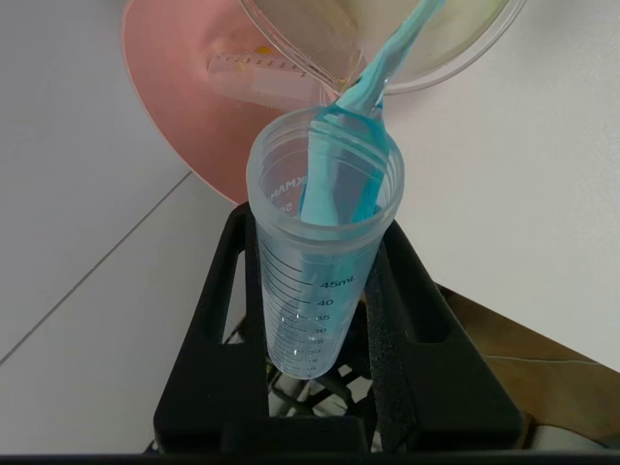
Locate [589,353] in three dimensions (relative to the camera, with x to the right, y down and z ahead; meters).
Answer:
(0.210, 0.091, 0.330)

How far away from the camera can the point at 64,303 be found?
13.89 inches

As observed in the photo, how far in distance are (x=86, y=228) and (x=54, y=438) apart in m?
0.241

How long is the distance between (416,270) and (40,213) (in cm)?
29.9

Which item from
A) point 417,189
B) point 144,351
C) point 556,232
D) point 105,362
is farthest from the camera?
point 144,351

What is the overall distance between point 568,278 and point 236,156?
237 millimetres

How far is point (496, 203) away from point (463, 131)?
56 mm

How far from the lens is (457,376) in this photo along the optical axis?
0.073 metres

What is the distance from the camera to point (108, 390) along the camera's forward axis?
0.468 m

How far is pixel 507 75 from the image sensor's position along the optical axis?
213 mm

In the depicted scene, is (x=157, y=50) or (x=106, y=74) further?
(x=106, y=74)

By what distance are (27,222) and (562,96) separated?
1.118 ft

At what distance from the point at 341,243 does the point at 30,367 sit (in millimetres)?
375

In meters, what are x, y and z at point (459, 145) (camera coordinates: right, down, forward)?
(0.089, -0.052, 0.258)

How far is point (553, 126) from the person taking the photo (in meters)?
0.219

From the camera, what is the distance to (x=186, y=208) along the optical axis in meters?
0.463

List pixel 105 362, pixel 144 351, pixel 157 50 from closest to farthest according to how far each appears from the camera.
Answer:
pixel 157 50
pixel 105 362
pixel 144 351

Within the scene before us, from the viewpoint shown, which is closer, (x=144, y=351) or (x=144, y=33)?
(x=144, y=33)

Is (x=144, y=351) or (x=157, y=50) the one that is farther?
(x=144, y=351)

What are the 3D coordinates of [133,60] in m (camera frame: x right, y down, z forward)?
(-0.101, -0.098, 0.229)

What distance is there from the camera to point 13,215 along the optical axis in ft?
0.901

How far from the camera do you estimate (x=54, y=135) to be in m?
0.276

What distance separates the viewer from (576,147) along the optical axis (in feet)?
0.727
